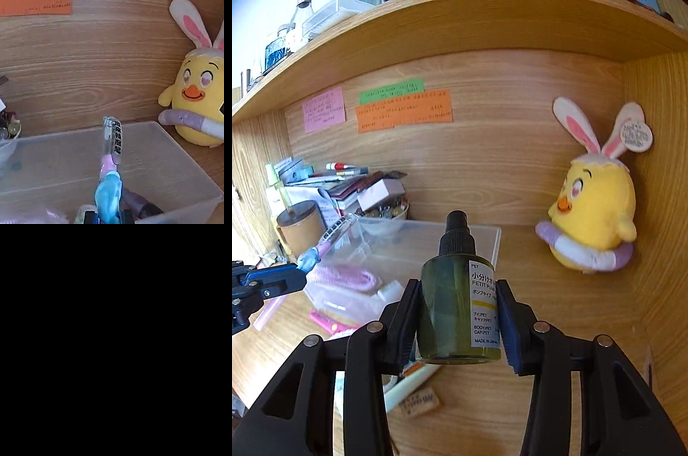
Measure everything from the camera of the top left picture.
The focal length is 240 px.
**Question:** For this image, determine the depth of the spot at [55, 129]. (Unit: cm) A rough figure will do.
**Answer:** Roughly 44cm.

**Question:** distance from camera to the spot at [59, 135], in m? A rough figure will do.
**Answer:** Roughly 0.30m.

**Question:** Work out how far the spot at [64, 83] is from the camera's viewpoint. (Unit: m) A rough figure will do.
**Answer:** Roughly 0.41m.

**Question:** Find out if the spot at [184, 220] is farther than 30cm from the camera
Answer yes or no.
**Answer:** No.

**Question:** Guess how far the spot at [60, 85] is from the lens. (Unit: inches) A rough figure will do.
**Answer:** Roughly 16in.

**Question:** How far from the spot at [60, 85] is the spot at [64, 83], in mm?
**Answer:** Roughly 7mm.

